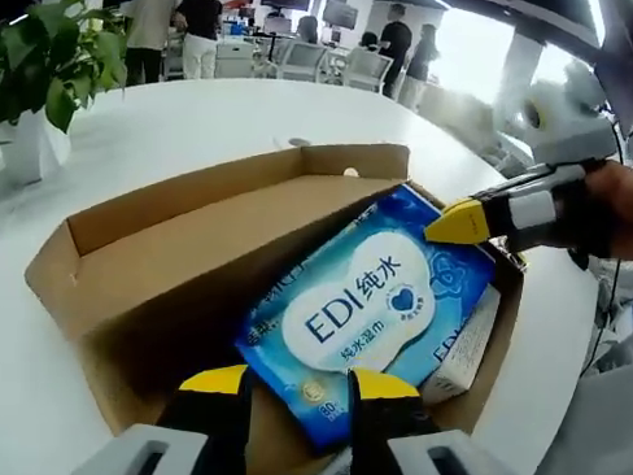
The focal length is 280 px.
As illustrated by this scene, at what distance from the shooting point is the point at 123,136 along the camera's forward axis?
387 millimetres

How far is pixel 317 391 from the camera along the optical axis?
0.140m

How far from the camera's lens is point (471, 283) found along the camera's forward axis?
168mm

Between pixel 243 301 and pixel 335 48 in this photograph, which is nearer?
pixel 243 301

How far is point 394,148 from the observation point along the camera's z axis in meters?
0.272

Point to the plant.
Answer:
(29, 68)

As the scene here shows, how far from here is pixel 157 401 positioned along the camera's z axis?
0.135 m

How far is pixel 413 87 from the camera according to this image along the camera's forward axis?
2956mm

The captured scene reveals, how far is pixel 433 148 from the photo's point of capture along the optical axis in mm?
669

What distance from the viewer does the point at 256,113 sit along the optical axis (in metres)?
0.555

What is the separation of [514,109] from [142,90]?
14.812 ft

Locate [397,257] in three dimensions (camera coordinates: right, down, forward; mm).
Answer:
(54, 13, 176)

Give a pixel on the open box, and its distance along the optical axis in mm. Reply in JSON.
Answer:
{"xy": [145, 282], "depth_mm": 126}

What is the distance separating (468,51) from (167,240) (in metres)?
5.030

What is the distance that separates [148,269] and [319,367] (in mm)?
118

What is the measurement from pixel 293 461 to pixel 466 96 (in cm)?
475.8

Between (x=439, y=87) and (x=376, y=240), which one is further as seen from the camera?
(x=439, y=87)

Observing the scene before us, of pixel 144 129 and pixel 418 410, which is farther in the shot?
pixel 144 129

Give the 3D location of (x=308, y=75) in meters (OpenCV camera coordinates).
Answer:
(-0.063, -1.594, 2.357)
